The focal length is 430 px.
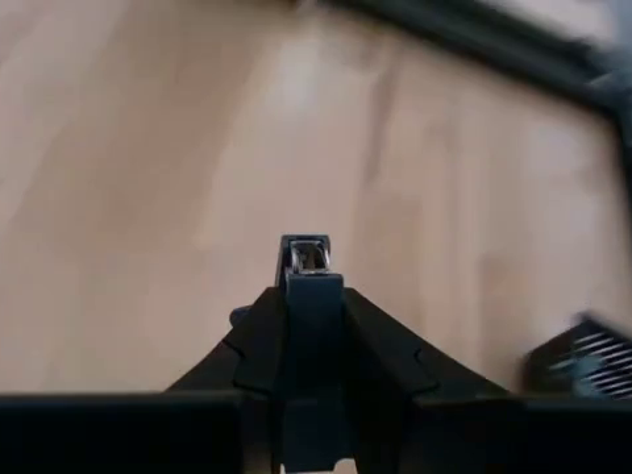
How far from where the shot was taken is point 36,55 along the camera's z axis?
24.9 cm

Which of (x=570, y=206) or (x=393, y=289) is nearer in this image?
(x=393, y=289)

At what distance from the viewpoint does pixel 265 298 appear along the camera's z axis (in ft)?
0.319

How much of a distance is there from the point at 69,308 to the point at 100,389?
0.043m

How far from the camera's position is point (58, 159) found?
0.229 m

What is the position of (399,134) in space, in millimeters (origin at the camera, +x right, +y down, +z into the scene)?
(63, -78, 332)

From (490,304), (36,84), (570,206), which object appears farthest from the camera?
(570,206)

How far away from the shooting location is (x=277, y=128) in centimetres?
29.3

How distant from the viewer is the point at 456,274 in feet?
0.976

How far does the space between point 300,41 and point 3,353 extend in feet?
0.954

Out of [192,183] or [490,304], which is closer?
[192,183]

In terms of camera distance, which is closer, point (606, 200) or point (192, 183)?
point (192, 183)

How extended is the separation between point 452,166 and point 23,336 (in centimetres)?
30.2

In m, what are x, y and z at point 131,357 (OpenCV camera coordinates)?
(-0.092, 0.060, 0.203)

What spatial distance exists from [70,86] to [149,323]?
0.158m

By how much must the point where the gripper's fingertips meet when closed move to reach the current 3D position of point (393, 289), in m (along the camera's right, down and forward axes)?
(0.048, 0.014, 0.165)

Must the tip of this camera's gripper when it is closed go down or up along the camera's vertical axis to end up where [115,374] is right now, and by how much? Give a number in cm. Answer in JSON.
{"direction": "down", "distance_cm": 4.8}

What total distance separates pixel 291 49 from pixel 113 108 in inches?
5.75

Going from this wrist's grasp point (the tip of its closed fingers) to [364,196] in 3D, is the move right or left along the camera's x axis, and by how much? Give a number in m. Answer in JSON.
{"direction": "right", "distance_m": 0.033}

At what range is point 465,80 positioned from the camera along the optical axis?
1.273 ft

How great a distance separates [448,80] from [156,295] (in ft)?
0.998

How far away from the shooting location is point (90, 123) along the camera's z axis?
0.244 m

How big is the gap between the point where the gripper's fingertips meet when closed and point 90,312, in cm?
14.8

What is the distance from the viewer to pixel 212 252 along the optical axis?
24.1 centimetres

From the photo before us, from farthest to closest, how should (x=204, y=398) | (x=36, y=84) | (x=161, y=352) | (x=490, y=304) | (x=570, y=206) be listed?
1. (x=570, y=206)
2. (x=490, y=304)
3. (x=36, y=84)
4. (x=161, y=352)
5. (x=204, y=398)

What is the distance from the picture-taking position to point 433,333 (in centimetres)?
27.3

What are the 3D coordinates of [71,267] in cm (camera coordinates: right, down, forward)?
(-12.6, 1.6, 20.9)
